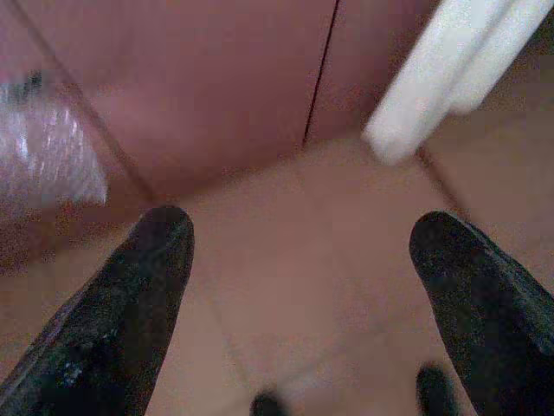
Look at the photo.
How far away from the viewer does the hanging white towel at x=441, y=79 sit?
531 mm
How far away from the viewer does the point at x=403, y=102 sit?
622 mm
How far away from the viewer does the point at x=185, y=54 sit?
404 mm
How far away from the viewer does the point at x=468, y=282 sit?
76 mm
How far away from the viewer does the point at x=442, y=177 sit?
830 mm
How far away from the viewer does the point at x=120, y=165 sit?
541 mm
